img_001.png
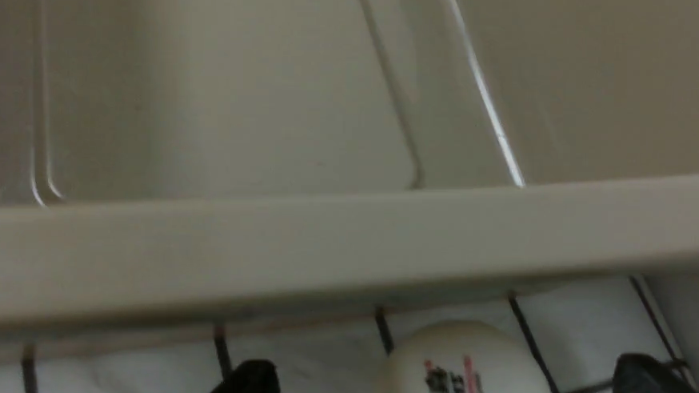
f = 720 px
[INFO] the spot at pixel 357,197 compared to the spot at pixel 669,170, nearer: spot at pixel 357,197
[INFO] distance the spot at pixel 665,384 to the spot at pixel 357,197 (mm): 50
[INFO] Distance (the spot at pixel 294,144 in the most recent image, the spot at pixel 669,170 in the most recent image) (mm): 102
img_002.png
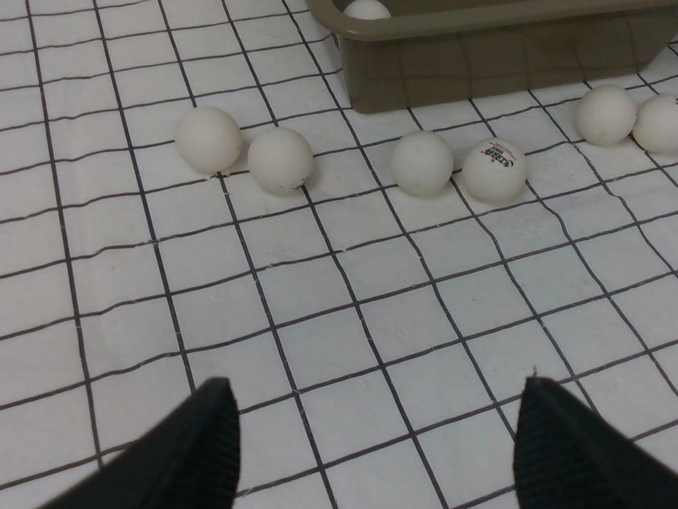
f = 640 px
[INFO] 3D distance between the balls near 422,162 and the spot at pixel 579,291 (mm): 123
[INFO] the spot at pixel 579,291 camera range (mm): 379
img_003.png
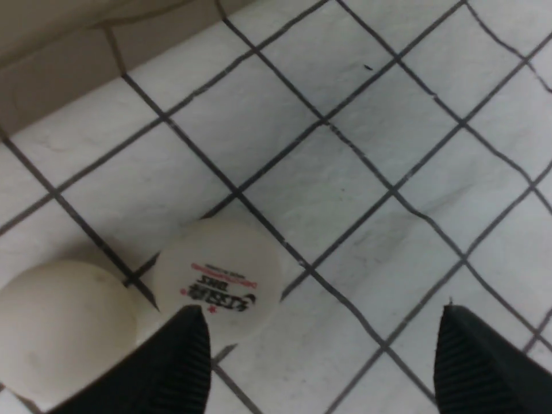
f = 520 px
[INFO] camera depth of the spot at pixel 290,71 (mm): 230
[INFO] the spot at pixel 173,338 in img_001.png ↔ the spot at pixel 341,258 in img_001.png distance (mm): 90
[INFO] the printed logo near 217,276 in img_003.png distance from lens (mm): 161
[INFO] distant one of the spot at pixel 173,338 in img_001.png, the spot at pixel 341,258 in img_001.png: spot at pixel 173,338 in img_001.png
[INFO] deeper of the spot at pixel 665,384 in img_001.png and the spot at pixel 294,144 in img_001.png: spot at pixel 294,144 in img_001.png
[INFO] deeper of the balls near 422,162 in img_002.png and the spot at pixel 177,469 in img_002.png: balls near 422,162 in img_002.png
